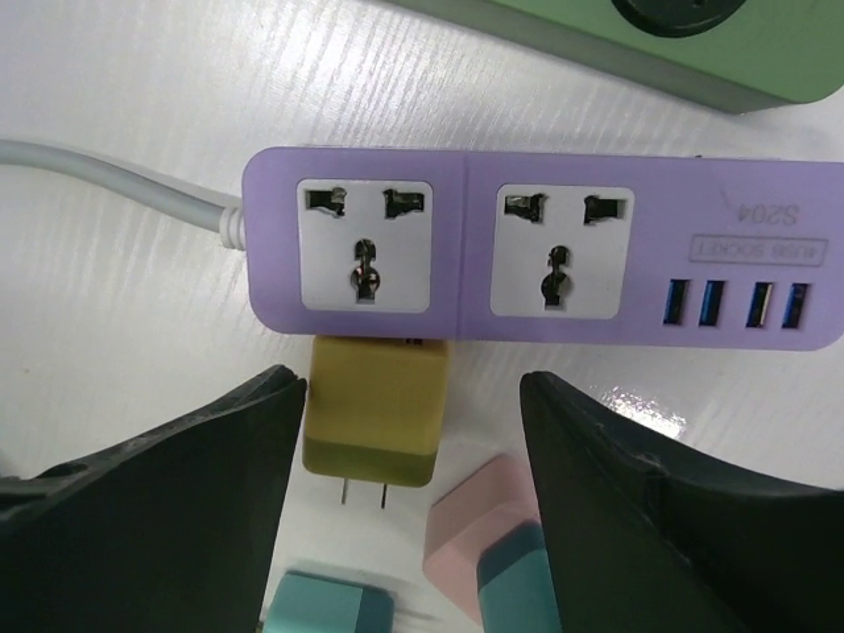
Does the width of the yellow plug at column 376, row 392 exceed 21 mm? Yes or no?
yes
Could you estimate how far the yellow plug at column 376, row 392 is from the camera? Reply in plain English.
The z-distance from the camera to the yellow plug at column 376, row 392 is 146 mm.
